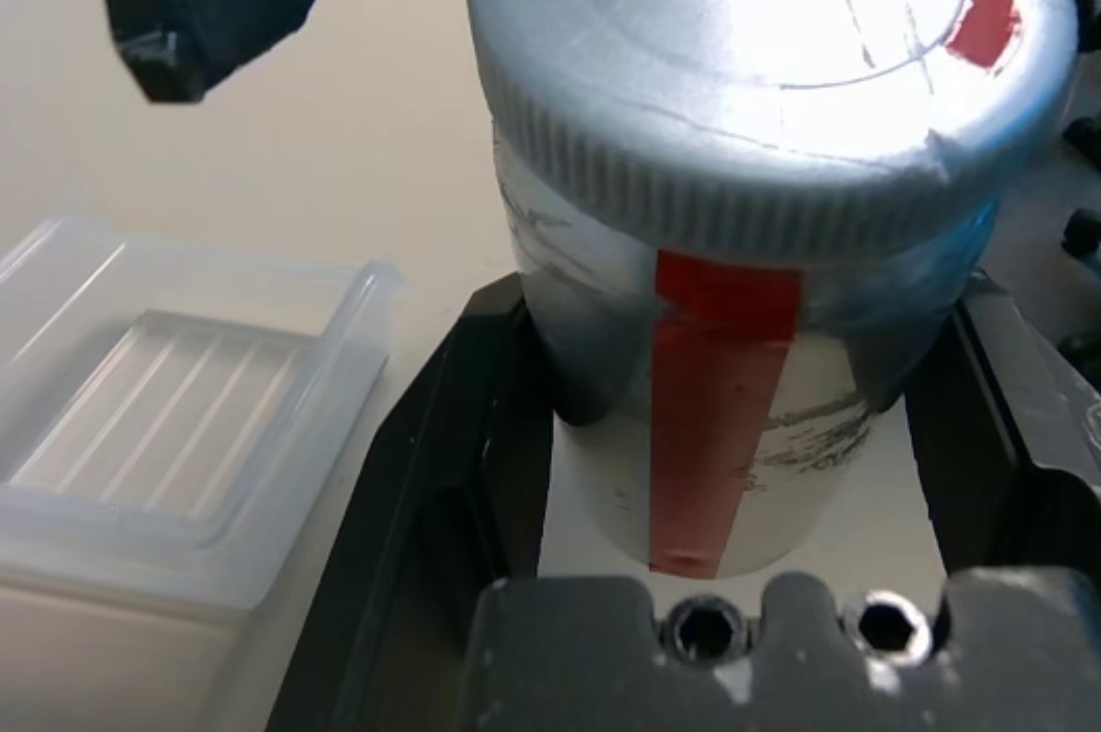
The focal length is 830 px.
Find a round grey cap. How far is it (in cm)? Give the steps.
Location: (775, 36)
Edge pixels: (473, 34), (1074, 34)
Size in pixels = 1074 - 473 = 601 px
Real size ≈ 5.0 cm
Depth = focal length × real size / size in pixels = 830 × 5.0 / 601 = 6.9 cm
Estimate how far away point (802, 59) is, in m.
0.064
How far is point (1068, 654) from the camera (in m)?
0.056
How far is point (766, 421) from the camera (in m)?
0.089
